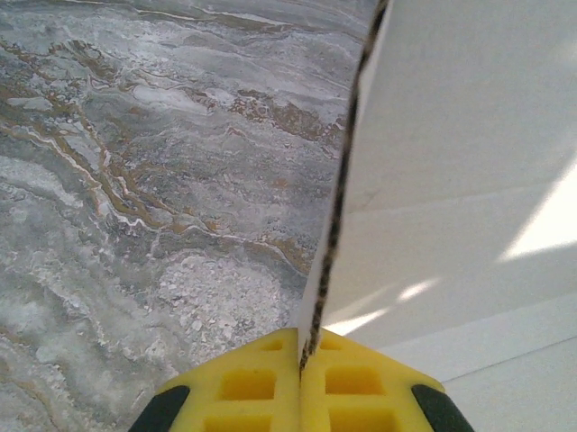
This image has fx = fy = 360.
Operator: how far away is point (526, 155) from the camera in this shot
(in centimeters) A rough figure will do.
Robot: ~17 cm
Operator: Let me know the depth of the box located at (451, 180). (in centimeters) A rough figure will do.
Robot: ~17 cm
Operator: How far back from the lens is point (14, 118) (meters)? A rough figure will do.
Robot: ~0.15 m
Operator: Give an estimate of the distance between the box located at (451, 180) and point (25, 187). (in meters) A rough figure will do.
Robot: ~0.19 m
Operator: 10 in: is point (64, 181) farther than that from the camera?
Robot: no
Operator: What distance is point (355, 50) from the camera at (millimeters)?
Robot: ~299 mm
